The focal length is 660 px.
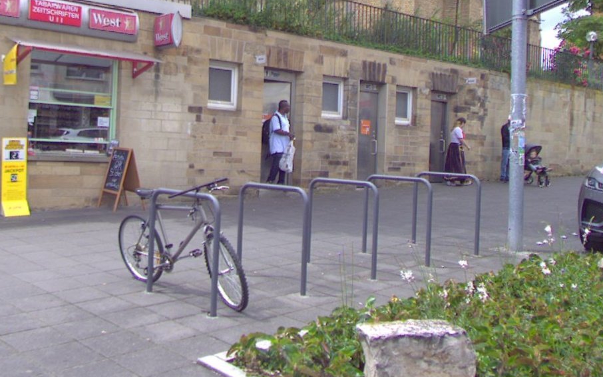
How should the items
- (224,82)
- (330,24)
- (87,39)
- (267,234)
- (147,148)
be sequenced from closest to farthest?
(267,234)
(87,39)
(147,148)
(224,82)
(330,24)

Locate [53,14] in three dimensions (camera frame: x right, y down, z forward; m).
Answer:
(-3.79, -2.56, 9.57)

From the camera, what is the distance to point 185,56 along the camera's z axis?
11.5 m

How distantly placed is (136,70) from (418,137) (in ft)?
25.4

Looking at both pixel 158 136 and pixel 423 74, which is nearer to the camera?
pixel 158 136

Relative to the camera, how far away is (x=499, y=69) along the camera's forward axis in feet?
60.2

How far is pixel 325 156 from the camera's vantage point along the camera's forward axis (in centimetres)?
1410

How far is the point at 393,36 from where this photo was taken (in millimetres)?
16392

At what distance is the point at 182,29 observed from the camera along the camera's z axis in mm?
10707

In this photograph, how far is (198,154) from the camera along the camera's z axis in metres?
11.9

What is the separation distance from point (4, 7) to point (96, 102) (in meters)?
2.15

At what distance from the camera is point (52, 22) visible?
381 inches

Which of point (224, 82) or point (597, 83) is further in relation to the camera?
point (597, 83)

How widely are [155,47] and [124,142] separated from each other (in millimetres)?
1684

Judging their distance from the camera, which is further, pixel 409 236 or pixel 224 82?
pixel 224 82

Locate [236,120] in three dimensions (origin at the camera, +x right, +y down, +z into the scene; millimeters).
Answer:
(-1236, -1228, 12420)

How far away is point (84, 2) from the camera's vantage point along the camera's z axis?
1000cm

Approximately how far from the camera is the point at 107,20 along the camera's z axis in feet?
33.5

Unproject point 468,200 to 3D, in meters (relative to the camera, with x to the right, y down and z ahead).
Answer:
(3.08, 0.20, 13.00)

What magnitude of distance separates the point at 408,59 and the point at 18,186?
9.65 metres

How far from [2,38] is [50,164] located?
199 cm

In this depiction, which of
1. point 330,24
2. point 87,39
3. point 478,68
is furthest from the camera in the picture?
point 478,68

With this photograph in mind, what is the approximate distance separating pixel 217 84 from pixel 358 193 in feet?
11.7
